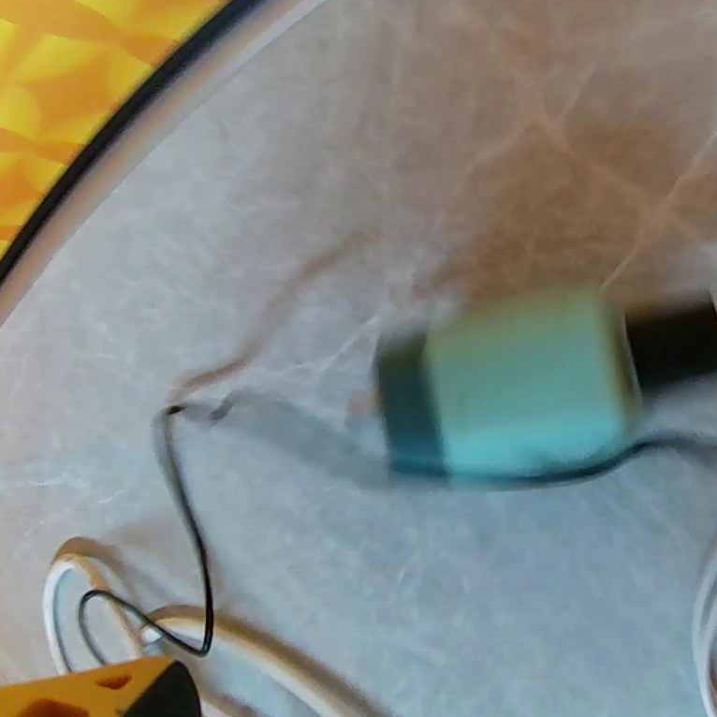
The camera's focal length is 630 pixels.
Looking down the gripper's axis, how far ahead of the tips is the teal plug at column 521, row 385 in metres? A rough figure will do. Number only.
0.03
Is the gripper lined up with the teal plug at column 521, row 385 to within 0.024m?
No
